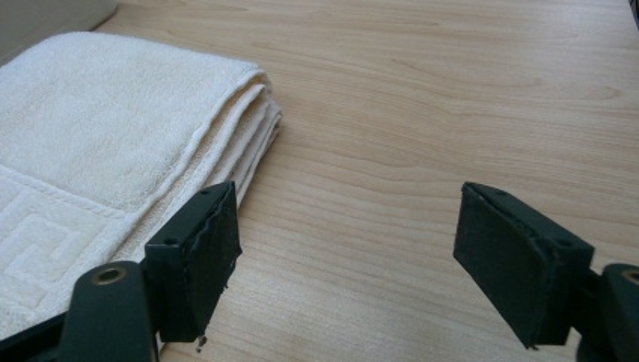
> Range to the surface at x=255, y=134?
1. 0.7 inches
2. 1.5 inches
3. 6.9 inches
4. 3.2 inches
3.
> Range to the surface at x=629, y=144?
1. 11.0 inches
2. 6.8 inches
2.
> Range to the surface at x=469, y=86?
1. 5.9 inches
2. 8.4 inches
2.
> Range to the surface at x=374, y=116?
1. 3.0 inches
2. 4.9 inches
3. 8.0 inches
3.
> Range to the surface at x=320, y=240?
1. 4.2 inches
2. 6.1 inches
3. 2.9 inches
2.
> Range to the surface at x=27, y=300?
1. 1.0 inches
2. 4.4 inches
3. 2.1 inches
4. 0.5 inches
2.
